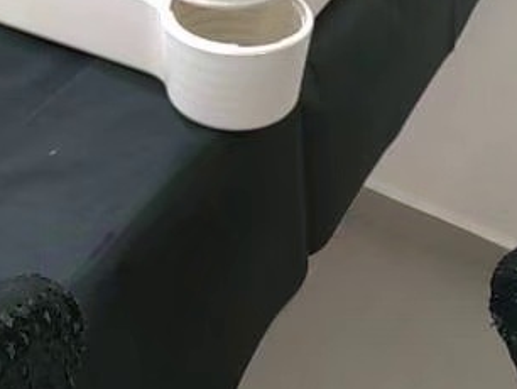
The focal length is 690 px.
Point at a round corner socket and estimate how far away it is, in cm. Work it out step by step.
Location: (235, 60)
Endpoints: (167, 68), (307, 57)
Apparent span = sqrt((307 - 167)**2 + (68 - 57)**2) = 140 px
Real span ~ 5.3 cm
Depth = focal length * real span / apparent span = 690 * 5.3 / 140 = 26.1 cm
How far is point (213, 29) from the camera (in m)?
0.264
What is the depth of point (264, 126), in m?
0.270
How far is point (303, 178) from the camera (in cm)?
31.8
